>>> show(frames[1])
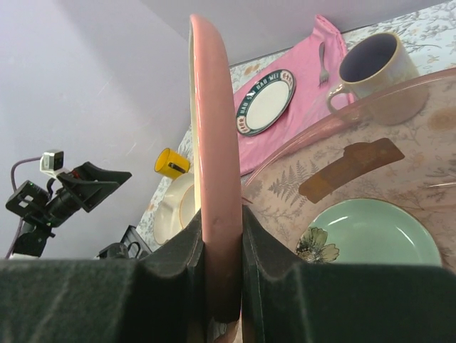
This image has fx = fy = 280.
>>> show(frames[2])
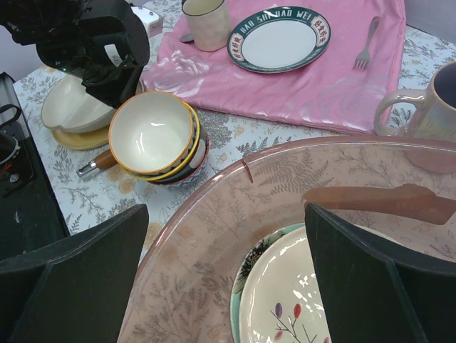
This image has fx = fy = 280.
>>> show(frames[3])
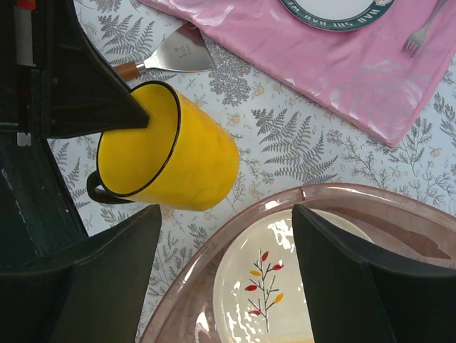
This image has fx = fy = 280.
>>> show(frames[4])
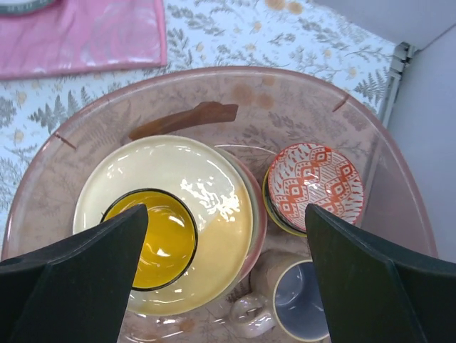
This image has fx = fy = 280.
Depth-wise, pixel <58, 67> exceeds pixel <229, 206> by 6.3 centimetres.
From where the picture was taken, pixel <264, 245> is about 42.8 centimetres away.
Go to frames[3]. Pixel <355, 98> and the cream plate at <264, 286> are 29.1 centimetres apart.
